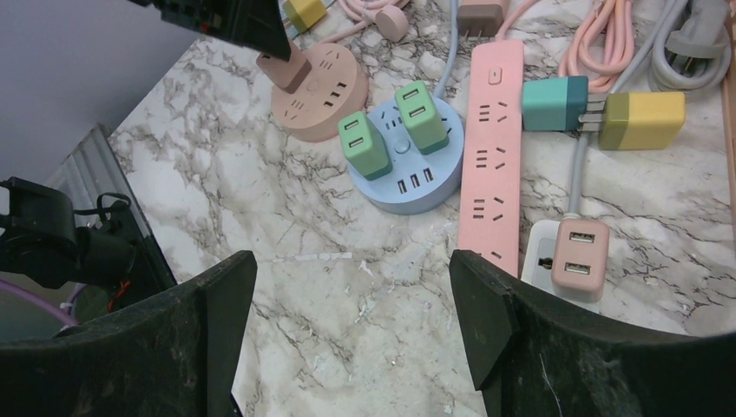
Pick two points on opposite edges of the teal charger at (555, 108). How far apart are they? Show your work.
Actual size ≈ 4.1 cm
Edges: (555, 78), (555, 130)
Size in pixels = 130 - 78 = 52 px
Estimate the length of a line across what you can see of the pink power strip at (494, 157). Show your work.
Actual size ≈ 4.3 cm
Edges: (463, 157), (520, 158)
Size in pixels = √((520 - 463)² + (158 - 157)²) = 57 px
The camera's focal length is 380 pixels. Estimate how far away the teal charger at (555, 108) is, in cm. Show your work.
Distance from the camera = focal length × actual size / size in pixels = 380 × 4.1 / 52 = 30.0 cm
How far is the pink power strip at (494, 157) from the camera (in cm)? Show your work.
Distance from the camera = focal length × actual size / size in pixels = 380 × 4.3 / 57 = 28.7 cm
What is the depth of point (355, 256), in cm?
34.8
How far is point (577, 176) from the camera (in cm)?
28.4
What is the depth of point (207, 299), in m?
0.10
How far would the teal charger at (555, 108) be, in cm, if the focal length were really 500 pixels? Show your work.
Distance from the camera = focal length × actual size / size in pixels = 500 × 4.1 / 52 = 39.4 cm
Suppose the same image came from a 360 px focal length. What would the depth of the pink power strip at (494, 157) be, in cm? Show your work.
Distance from the camera = focal length × actual size / size in pixels = 360 × 4.3 / 57 = 27.2 cm
